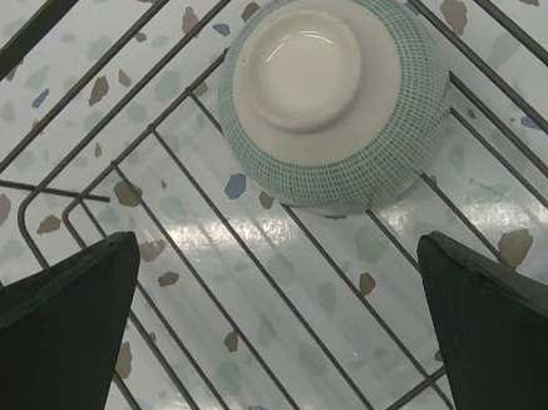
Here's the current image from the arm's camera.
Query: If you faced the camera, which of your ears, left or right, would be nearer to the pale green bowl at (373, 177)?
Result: left
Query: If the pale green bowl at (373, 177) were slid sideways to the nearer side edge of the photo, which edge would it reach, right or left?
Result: right
